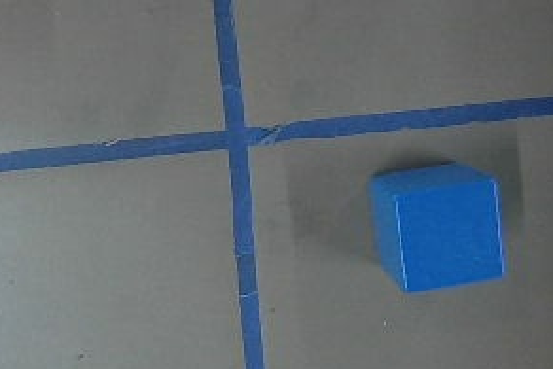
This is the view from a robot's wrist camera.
Question: How wide is the blue block at column 440, row 210, so I know how far to open the claw?
Answer: ~5.8 cm.

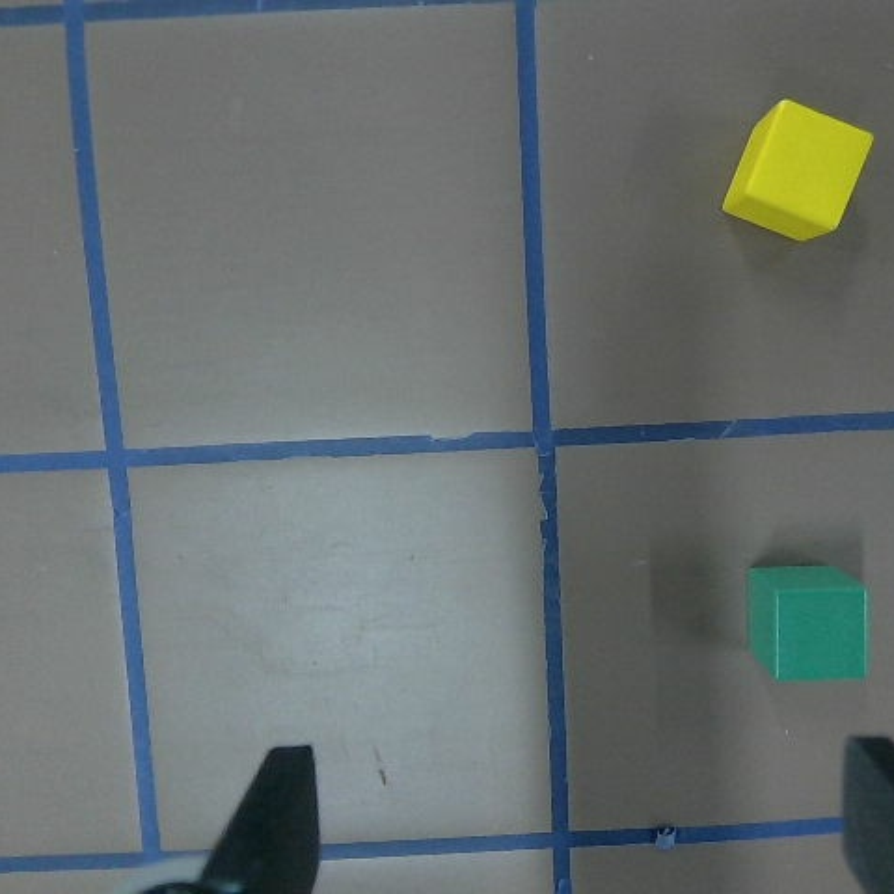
Question: How wide is the green block at column 809, row 613, so I know how far to open the claw?
Answer: ~6.2 cm.

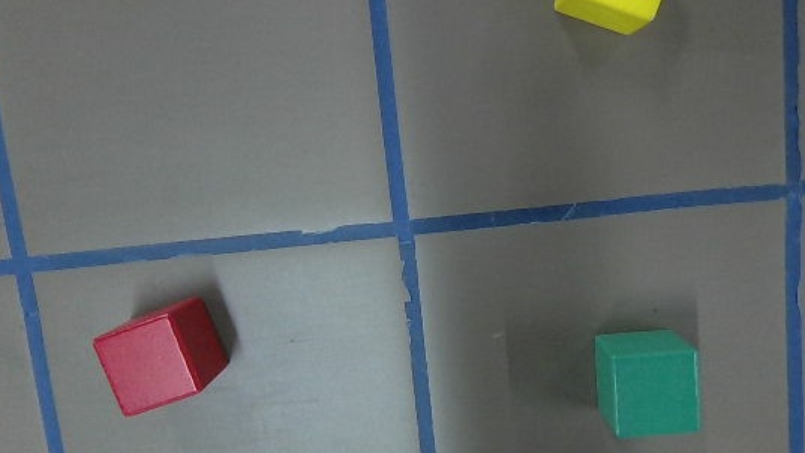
Question: How wide is the red block at column 162, row 359, so I know how far to open the claw?
Answer: ~6.6 cm.

